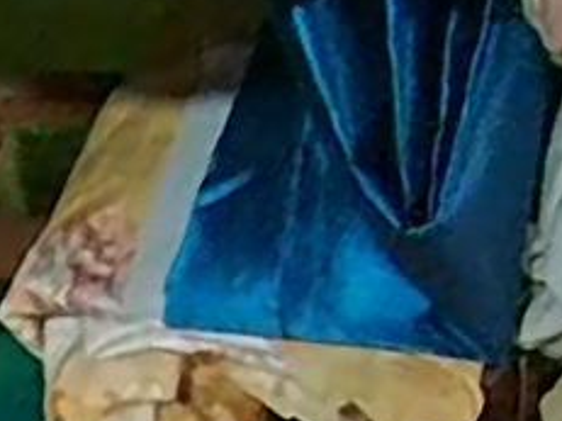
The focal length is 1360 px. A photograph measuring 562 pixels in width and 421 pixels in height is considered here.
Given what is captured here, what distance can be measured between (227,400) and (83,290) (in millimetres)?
97

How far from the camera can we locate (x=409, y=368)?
0.670 meters

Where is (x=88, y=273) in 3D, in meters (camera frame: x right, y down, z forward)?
(-0.097, 0.032, 0.706)

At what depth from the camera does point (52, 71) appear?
949mm

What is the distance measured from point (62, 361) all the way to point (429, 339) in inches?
7.74

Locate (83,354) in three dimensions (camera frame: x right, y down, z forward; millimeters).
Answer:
(-101, 74, 717)

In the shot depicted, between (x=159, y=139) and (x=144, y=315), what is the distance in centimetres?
11.0

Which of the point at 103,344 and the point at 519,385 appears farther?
the point at 519,385

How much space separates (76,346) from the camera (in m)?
0.717

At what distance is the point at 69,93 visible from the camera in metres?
0.962

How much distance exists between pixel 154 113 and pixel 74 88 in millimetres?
198

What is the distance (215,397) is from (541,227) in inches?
7.73

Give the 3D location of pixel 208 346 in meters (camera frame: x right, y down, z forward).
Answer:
(-0.037, 0.069, 0.693)

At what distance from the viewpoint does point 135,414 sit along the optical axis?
71.9cm

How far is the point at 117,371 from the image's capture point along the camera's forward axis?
2.341 feet

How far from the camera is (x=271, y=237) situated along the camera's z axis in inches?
27.44

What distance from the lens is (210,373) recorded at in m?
0.718

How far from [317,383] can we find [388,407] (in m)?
0.039

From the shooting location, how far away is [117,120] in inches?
30.84

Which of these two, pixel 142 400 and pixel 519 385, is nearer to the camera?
pixel 142 400
